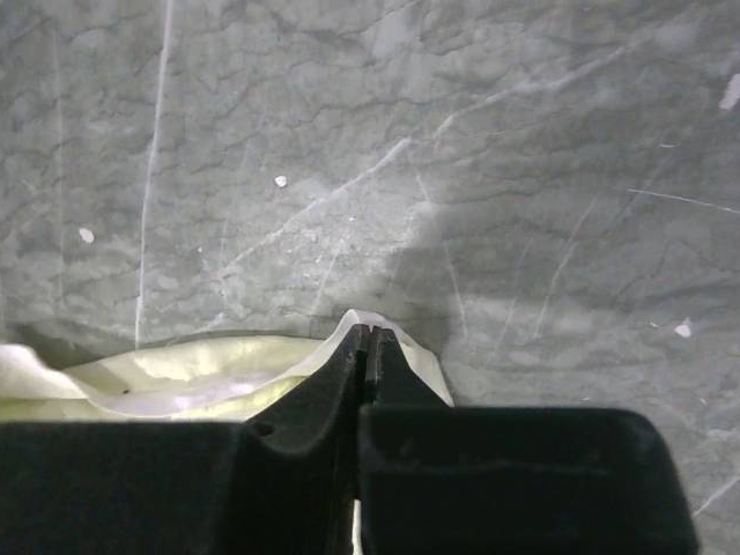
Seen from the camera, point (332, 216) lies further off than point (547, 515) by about 13.8 centimeters.
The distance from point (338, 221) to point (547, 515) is 14.3 centimeters.
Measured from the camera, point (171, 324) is 21.8 centimeters away.
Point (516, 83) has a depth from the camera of 13.1 centimeters.
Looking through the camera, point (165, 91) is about 16.8 centimeters away.
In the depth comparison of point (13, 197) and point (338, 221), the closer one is point (338, 221).
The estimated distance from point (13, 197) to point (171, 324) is 8.4 centimeters.
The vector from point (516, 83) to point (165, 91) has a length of 11.3 centimeters.
